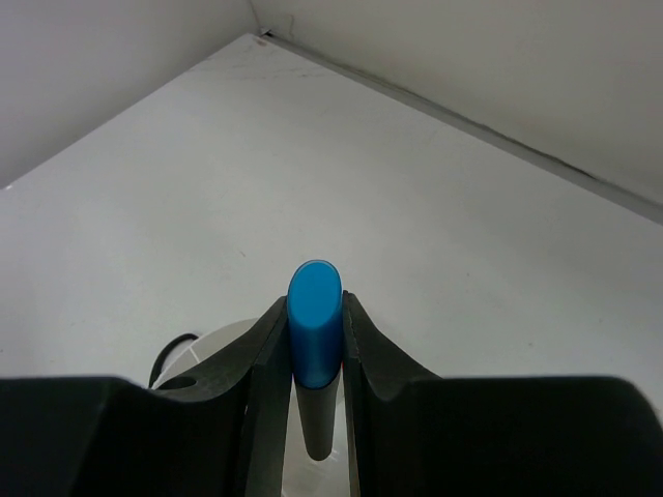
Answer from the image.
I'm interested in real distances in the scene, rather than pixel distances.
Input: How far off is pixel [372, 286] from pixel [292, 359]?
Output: around 0.259 m
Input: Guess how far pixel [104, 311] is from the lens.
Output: around 0.421 m
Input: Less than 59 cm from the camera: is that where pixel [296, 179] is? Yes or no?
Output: yes
